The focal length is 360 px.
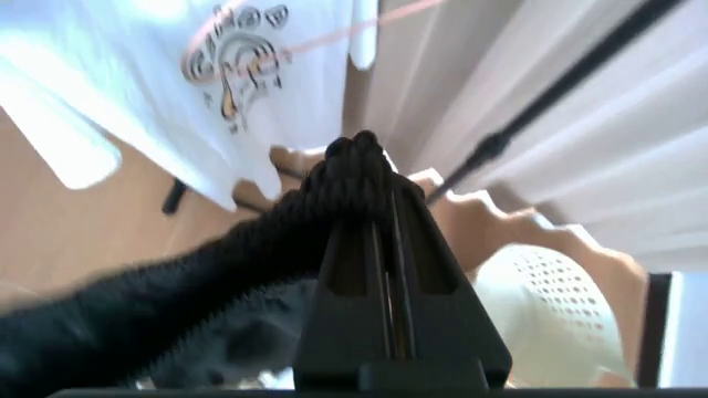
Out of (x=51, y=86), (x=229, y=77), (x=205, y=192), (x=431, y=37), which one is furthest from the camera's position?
(x=205, y=192)

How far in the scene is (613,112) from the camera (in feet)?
2.154

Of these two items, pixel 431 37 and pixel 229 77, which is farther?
pixel 431 37

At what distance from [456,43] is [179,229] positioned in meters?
1.038

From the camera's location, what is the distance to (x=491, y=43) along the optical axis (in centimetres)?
59.2

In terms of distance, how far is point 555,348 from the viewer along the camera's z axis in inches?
43.01

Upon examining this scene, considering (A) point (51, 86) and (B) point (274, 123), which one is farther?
(B) point (274, 123)

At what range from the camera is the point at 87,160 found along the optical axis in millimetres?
457

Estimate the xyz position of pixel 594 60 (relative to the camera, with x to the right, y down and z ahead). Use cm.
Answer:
(20.2, -11.5, 30.3)

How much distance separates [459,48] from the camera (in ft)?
2.157

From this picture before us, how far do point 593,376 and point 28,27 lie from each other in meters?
1.263

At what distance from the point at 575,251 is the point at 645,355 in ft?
1.306

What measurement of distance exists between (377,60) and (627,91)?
0.426 meters

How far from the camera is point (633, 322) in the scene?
1278mm

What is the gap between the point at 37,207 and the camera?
3.922 feet

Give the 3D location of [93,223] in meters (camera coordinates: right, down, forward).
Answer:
(-0.877, 0.090, 1.199)

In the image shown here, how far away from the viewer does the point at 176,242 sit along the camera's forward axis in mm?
1209

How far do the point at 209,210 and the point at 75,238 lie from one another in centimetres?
43.8

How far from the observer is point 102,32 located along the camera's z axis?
0.361m

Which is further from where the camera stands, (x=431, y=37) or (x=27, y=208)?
(x=27, y=208)

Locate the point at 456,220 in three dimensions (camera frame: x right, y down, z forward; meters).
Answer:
(0.370, 0.084, 1.316)

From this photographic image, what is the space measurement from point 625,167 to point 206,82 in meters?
0.848

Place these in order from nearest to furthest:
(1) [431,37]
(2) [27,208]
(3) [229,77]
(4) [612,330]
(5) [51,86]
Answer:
(5) [51,86], (3) [229,77], (1) [431,37], (4) [612,330], (2) [27,208]
